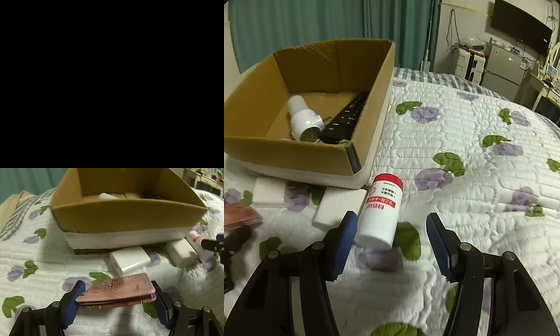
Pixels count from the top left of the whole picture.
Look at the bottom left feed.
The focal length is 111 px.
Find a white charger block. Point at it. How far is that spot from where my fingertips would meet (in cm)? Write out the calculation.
Where the fingertips would meet: at (116, 282), depth ≈ 13.1 cm
White charger block: at (129, 260), depth ≈ 16.1 cm
Forward = object depth - fingertip depth = 16.1 - 13.1 = 3.0 cm
Right of the fingertips ≈ 2.0 cm
Down from the fingertips ≈ -2.5 cm
Distance = sqrt(forward^2 + right^2 + down^2) = sqrt(3.0^2 + 2.0^2 + (-2.5)^2) = 4.4 cm
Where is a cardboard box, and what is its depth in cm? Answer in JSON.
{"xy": [125, 219], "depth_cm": 11.8}
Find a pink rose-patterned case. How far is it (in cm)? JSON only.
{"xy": [118, 290], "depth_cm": 9.1}
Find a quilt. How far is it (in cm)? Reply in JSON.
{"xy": [30, 292], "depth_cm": 11.7}
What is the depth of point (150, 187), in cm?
26.0
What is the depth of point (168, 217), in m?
0.125
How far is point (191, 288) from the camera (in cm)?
14.8
